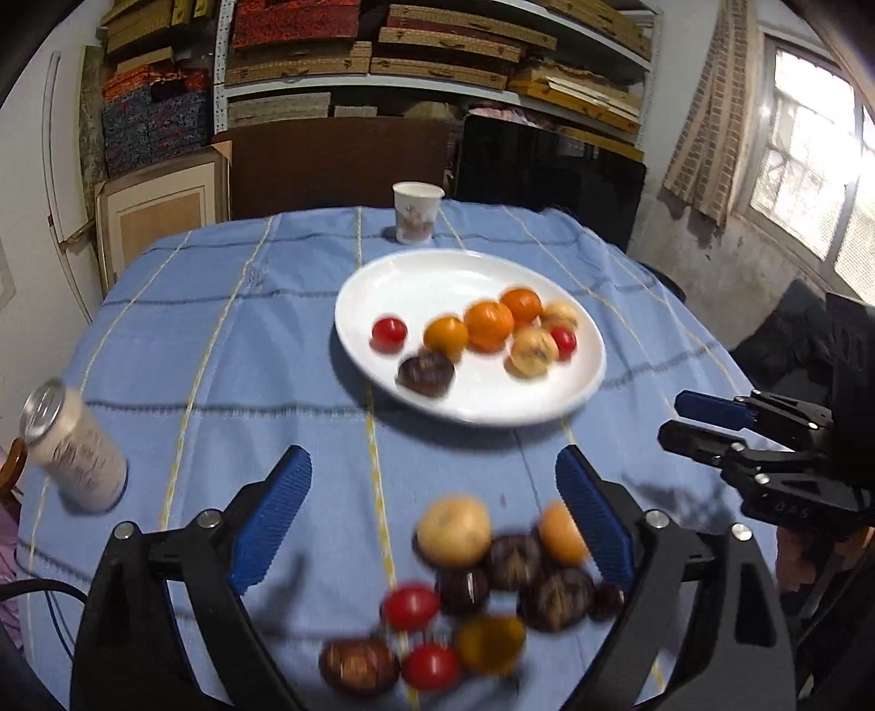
### Suppose you skip the red tomato located at <390, 332> except when it is farther from the camera than the paper cup. Do you skip the red tomato located at <390, 332>?
Yes.

### If the red tomato located at <390, 332> were picked up and set down right beside the paper cup, would it have moved mostly away from the camera or toward the camera?
Away from the camera.

### Cutting away the image from the top down, is the red tomato located at <390, 332> gone before the paper cup?
No.

